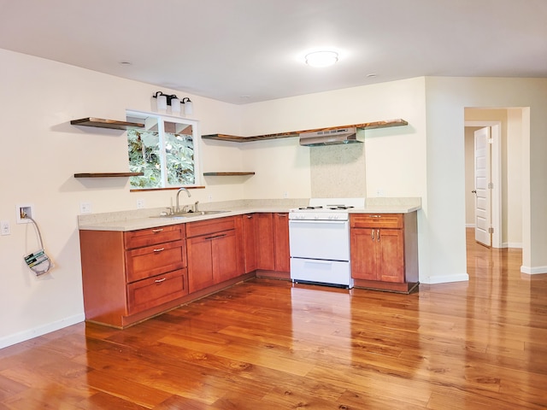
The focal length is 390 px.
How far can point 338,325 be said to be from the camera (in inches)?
130

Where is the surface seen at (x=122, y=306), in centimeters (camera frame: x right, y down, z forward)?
(-130, 87, 340)

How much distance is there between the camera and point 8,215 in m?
3.13

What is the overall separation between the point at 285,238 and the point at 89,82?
8.84ft

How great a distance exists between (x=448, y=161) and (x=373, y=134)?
889 millimetres

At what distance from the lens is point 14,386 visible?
247 cm

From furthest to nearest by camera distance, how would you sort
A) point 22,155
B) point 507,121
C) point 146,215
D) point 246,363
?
point 507,121 → point 146,215 → point 22,155 → point 246,363

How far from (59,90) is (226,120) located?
7.66 feet

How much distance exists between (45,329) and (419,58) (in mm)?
4120

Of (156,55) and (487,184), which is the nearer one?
(156,55)

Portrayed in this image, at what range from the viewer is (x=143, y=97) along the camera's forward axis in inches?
167

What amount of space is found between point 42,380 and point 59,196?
1.56 meters

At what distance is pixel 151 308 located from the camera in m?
3.70

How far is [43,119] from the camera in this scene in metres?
3.36

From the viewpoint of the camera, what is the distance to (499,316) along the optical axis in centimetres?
337

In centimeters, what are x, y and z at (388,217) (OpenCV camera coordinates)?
(121, 13, 413)

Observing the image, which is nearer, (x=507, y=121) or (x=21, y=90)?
(x=21, y=90)

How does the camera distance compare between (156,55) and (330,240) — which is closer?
(156,55)

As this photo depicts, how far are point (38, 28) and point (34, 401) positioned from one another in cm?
240

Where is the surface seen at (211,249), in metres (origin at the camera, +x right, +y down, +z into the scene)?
(-0.68, 0.49, 4.31)

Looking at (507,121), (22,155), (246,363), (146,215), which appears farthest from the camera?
(507,121)

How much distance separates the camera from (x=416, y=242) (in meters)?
4.51

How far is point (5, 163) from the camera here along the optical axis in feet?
10.2
